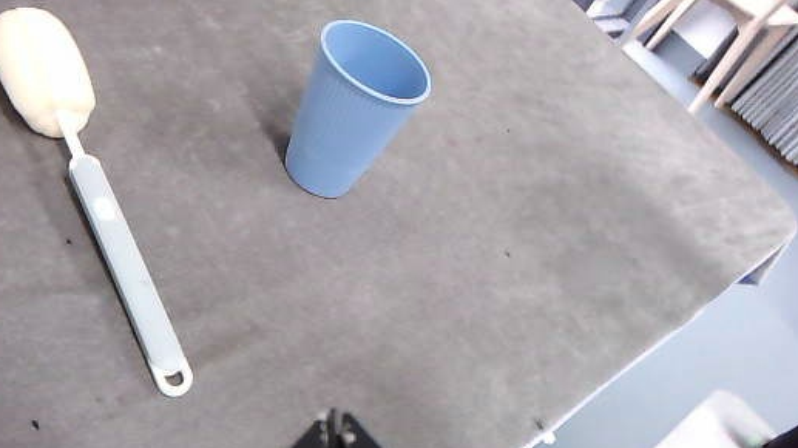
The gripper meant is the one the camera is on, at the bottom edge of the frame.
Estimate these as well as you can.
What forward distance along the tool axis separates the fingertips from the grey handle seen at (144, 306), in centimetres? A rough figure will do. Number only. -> 25
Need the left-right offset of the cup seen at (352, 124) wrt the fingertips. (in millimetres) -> right by 11
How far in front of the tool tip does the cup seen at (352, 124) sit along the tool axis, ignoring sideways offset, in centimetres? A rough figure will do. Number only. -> 36
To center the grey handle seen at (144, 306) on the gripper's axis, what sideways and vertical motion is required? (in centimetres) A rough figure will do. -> left by 11 / down by 7
